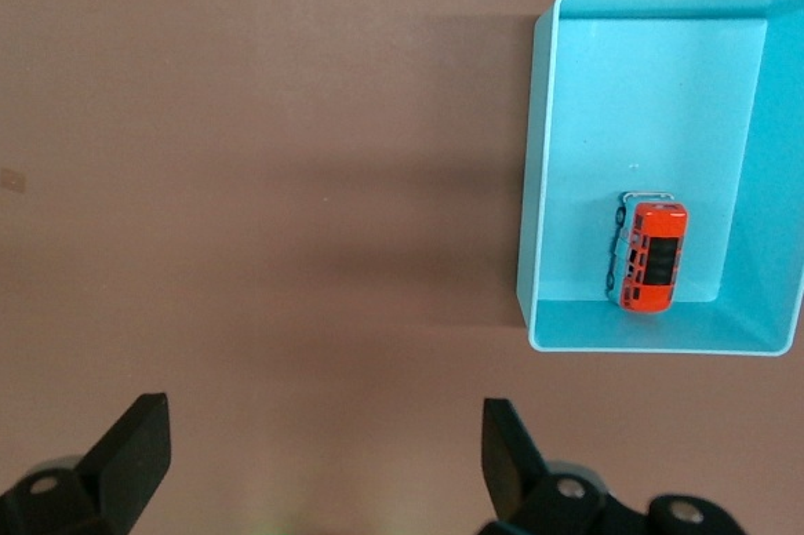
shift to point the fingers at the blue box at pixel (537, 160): right 17.1 cm, then up 7.3 cm
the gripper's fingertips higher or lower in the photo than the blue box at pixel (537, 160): lower
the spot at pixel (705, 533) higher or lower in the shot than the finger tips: lower
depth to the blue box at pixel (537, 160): 48.9 cm
